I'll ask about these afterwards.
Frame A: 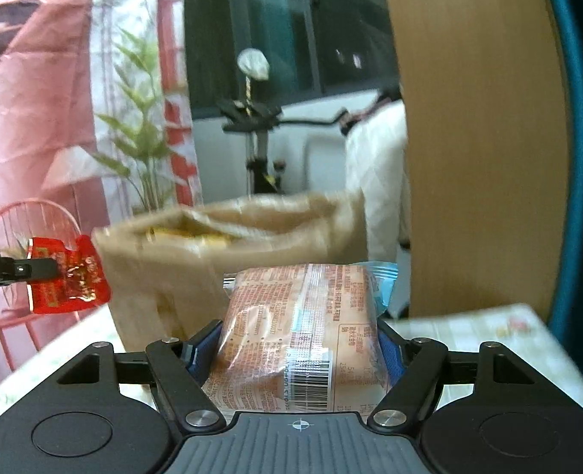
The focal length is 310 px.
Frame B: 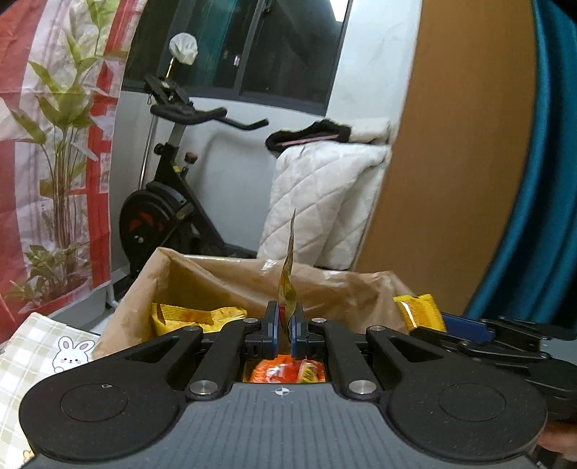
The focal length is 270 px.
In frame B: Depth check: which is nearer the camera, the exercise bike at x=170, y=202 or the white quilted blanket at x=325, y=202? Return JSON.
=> {"value": "white quilted blanket"}
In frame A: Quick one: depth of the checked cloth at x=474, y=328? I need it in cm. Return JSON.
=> {"value_cm": 43.4}
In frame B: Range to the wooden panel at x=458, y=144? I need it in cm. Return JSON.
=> {"value_cm": 44.2}
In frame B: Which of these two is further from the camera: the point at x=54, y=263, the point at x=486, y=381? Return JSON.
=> {"value": "point at x=54, y=263"}
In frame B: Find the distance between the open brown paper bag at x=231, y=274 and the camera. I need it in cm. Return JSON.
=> {"value_cm": 29.0}
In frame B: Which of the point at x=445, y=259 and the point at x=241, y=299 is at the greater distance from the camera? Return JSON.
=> {"value": "point at x=445, y=259"}
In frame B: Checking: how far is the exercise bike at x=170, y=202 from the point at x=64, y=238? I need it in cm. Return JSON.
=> {"value_cm": 45.5}
